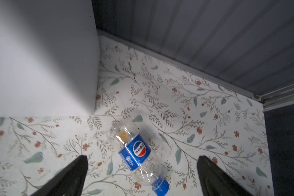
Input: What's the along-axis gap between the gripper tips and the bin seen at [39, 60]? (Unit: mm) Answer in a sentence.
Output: In the pointing direction, the distance still to close between the jaws and the bin seen at [39, 60] is 37 mm.
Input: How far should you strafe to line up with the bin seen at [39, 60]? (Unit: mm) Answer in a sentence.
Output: To be in line with the bin seen at [39, 60], the fingertips should slide 85 mm left.
